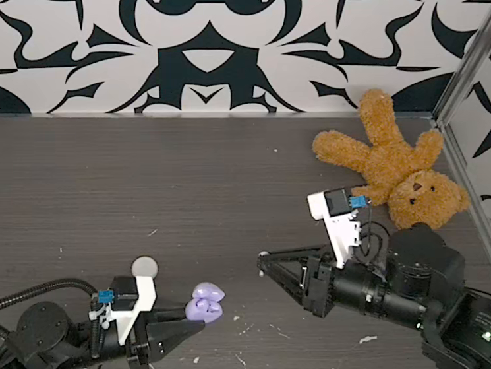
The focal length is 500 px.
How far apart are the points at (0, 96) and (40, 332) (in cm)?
83.6
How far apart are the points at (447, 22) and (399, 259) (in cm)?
81.2
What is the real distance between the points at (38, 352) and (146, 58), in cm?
76.2
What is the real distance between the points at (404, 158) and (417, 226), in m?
0.569
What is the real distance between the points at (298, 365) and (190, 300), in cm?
34.8
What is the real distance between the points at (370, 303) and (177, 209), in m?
0.566
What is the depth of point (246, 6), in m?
1.057
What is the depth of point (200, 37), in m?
1.117
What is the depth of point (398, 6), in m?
1.068
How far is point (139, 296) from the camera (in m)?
0.564
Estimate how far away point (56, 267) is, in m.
0.983
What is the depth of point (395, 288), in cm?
52.7
